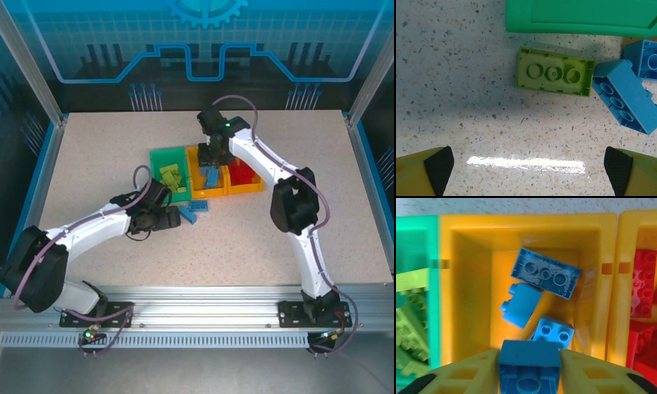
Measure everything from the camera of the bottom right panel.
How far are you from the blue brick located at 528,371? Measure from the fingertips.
1.4 centimetres
